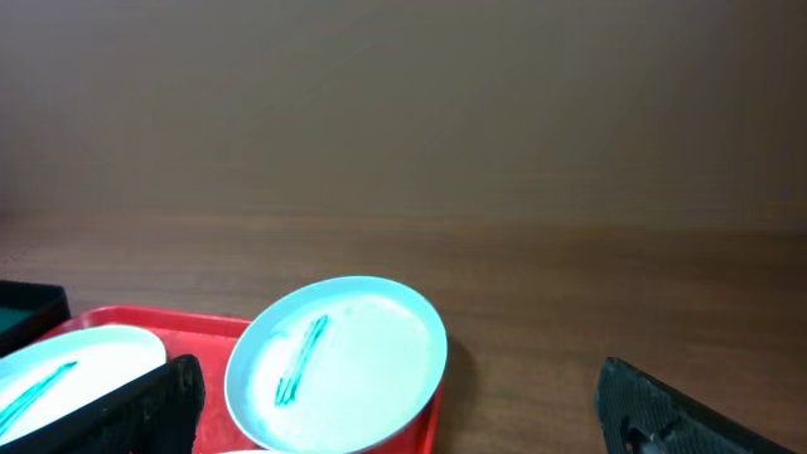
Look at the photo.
In the direction the gripper is pointing, how far off is the tray at column 199, row 334 in m? Roughly is fine. Number only.
=> 0.26
How far sideways must you move the gripper to be aligned with the tray at column 199, row 334 in m? Roughly is fine. Number only. Count right as positive.
=> -0.21
